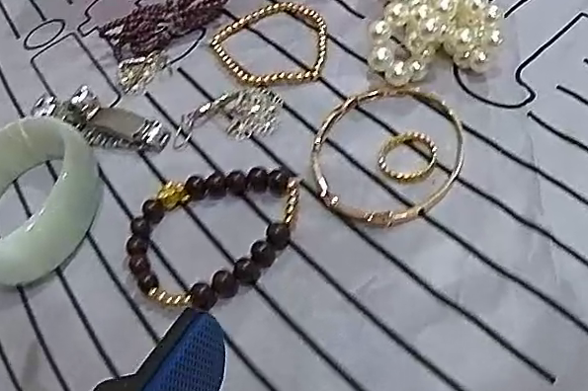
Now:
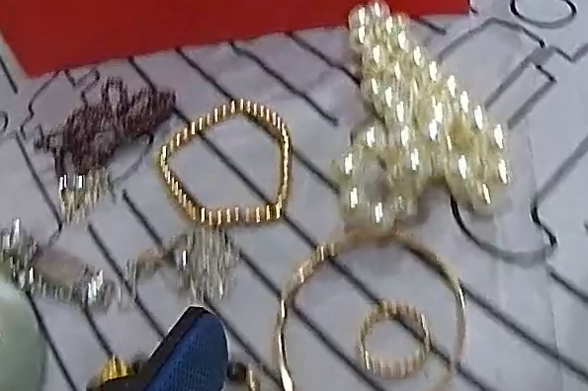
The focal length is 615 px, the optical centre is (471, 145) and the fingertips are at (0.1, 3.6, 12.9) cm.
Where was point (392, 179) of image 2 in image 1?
[411, 42]
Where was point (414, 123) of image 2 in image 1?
[428, 4]
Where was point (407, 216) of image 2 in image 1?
[419, 77]
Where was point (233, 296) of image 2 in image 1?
[277, 133]
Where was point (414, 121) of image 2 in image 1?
[428, 3]
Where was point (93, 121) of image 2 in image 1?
[154, 16]
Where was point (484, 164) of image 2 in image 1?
[482, 33]
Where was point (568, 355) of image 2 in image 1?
[544, 170]
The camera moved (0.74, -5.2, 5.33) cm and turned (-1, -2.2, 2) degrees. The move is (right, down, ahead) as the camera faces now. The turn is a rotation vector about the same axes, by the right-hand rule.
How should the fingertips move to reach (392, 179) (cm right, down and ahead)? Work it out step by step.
Same point in image 1: (411, 42)
Lens distortion: small
Corrected for the turn = (411, 42) rotated by (1, 2.2, -2) degrees = (431, 33)
Disparity in y = 33 - 179 = -146 px
Pixels from centre = 33 - 145 = -112 px
Depth = (focal length * move down - pixels from centre * move ahead) / disparity = (615 * (-5.2) - (-112) * 5.33) / (-146) = (-3198 - (-596.96)) / (-146) = -2601.04 / (-146) = 17.8 cm
Right of the camera = (x - centre x) * depth / focal length = (392 - 471) * 17.8 / 615 = -2.3 cm
Down from the camera = (y - centre y) * depth / focal length = (179 - 145) * 17.8 / 615 = 1.0 cm
From the fingertips = (right, down, depth) - fingertips = (-2.3, 1.0, 17.8) - (0.1, 3.6, 12.9) = (-2.4, -2.6, 4.9) cm
If I closed now, would that point be between the fingertips? no
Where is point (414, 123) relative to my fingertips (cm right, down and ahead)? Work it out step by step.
Same point in image 1: (428, 4)
Lens distortion: small
Corrected for the turn = (428, 4) rotated by (1, 2.2, -2) degrees = (446, -6)
Disparity in y = -6 - 123 = -129 px
Pixels from centre = -6 - 145 = -151 px
Depth = (focal length * move down - pixels from centre * move ahead) / disparity = (615 * (-5.2) - (-151) * 5.33) / (-129) = (-3198 - (-804.83)) / (-129) = -2393.17 / (-129) = 18.6 cm
Right of the camera = (x - centre x) * depth / focal length = (414 - 471) * 18.6 / 615 = -1.7 cm
Down from the camera = (y - centre y) * depth / focal length = (123 - 145) * 18.6 / 615 = -0.7 cm
From the fingertips = (right, down, depth) - fingertips = (-1.7, -0.7, 18.6) - (0.1, 3.6, 12.9) = (-1.8, -4.3, 5.7) cm
If I closed now, would that point be between the fingertips? no
